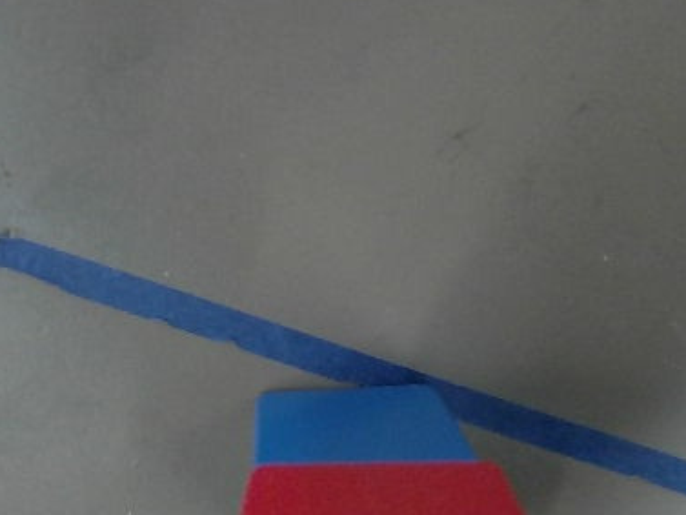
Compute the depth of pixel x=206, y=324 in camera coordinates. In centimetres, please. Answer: Pixel x=206, y=324 is at a depth of 22.0 centimeters.
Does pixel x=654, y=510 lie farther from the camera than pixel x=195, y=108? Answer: Yes.
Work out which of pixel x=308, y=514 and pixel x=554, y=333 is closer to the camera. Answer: When pixel x=308, y=514 and pixel x=554, y=333 are compared by distance to the camera, the closer is pixel x=308, y=514.
